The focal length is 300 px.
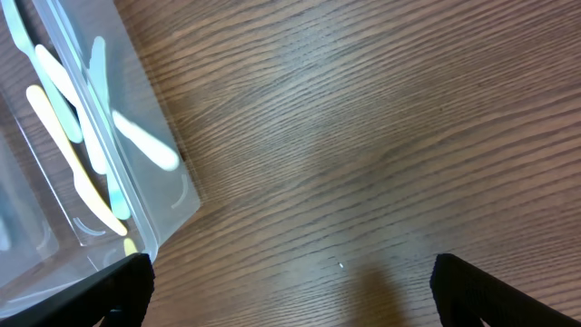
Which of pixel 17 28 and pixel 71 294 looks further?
pixel 17 28

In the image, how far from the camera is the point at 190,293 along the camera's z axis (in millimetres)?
318

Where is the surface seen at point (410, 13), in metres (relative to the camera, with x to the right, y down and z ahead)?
(0.097, -0.118, 0.231)

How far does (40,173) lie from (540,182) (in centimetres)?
48.7

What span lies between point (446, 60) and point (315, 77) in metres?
0.105

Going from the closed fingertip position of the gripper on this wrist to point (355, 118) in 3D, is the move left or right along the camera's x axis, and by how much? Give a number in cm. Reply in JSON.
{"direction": "right", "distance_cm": 5.8}

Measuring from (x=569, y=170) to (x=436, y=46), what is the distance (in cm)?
14.5

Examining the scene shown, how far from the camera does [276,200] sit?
280 millimetres

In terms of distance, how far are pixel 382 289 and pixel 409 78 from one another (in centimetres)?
19.3

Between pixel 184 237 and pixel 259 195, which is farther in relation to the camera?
pixel 184 237

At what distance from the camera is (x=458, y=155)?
0.802 ft

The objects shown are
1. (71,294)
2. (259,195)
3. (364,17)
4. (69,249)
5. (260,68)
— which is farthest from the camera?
(69,249)

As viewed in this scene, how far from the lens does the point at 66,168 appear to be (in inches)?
12.37

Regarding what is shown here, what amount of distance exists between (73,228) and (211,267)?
168 mm

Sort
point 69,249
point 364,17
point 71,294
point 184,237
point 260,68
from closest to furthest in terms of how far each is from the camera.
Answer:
1. point 71,294
2. point 364,17
3. point 260,68
4. point 184,237
5. point 69,249

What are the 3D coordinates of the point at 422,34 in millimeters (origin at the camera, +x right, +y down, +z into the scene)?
(107, -101, 233)

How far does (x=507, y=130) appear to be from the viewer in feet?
0.770

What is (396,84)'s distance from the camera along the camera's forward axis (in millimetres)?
243

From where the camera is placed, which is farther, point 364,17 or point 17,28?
point 17,28

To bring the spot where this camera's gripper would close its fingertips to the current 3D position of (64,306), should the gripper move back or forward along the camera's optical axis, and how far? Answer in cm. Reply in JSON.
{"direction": "back", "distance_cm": 3.4}

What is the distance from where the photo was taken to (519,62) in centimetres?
22.4

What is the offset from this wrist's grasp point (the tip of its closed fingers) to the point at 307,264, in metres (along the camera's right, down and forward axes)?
(0.019, 0.065, 0.192)

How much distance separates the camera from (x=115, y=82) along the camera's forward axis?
28.5 centimetres

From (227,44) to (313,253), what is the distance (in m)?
0.210

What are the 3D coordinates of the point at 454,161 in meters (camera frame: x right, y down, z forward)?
(0.140, -0.001, 0.246)

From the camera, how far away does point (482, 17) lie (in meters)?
0.223

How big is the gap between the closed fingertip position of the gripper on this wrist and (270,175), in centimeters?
18.4
